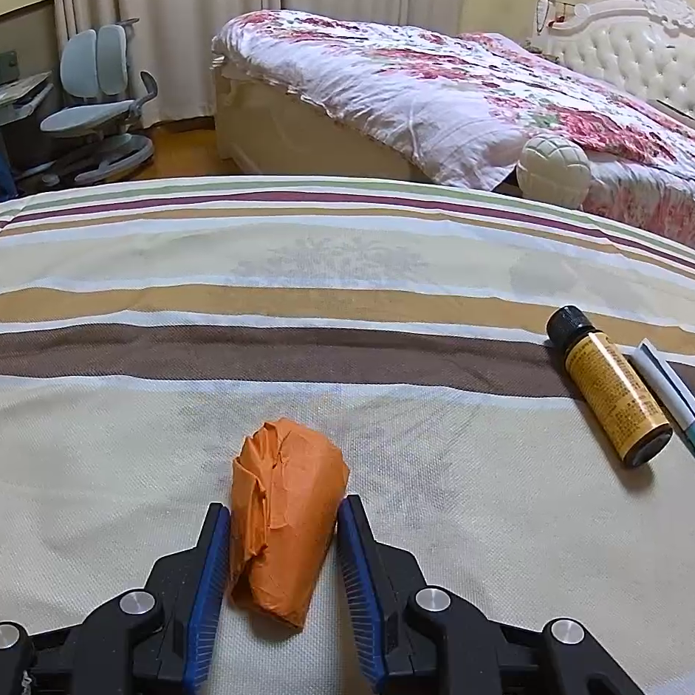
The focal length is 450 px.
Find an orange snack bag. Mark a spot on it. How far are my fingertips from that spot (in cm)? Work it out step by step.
Where the fingertips would meet: at (282, 522), depth ≈ 13.1 cm
Orange snack bag: at (291, 476), depth ≈ 11.5 cm
Forward = object depth − fingertip depth = 11.5 − 13.1 = -1.6 cm
Right of the fingertips ≈ 0.2 cm
Down from the fingertips ≈ -1.6 cm
Straight-line distance = √(forward² + right² + down²) = √((-1.6)² + 0.2² + (-1.6)²) = 2.3 cm
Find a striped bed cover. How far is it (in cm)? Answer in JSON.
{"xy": [24, 416], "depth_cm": 15.1}
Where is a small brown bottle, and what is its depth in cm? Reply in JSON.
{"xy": [636, 425], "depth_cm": 12.1}
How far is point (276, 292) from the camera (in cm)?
19.3
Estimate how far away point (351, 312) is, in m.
0.184
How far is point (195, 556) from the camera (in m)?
0.093
